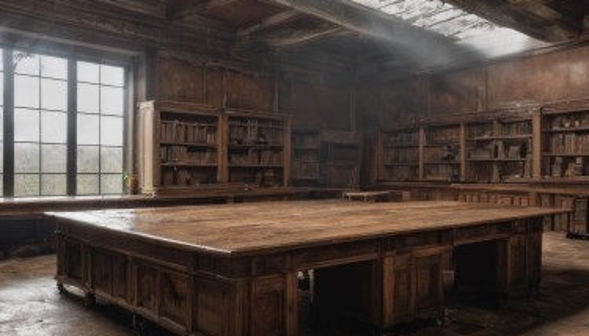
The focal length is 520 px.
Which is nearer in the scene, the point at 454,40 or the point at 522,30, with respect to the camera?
the point at 522,30

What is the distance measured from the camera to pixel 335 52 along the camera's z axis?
10.4m

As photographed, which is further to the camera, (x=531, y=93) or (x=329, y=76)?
(x=329, y=76)

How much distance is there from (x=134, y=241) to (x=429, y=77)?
791 cm

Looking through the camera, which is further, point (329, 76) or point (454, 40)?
point (329, 76)

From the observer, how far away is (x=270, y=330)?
269cm

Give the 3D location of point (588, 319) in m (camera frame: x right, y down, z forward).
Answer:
(2.07, 1.07, 3.64)

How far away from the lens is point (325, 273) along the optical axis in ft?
11.8

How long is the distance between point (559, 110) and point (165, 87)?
6098 millimetres

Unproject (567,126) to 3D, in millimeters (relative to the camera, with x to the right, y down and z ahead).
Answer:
(4226, -645, 7950)

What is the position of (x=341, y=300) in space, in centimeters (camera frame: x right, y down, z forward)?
(31, 88, 344)

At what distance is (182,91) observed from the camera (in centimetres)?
825

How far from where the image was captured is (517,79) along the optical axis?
8.72 m

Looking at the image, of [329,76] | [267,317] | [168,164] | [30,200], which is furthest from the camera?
[329,76]

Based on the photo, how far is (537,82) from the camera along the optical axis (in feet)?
27.7

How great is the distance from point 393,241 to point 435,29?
5889 mm

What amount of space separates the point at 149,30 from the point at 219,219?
495 cm

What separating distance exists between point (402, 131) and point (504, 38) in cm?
259

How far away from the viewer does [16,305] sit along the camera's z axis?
4.06 metres

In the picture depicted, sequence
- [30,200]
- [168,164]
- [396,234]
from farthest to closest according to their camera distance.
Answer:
[168,164] → [30,200] → [396,234]

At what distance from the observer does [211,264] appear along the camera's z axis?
2722 mm

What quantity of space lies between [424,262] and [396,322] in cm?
45

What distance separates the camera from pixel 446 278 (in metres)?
4.76
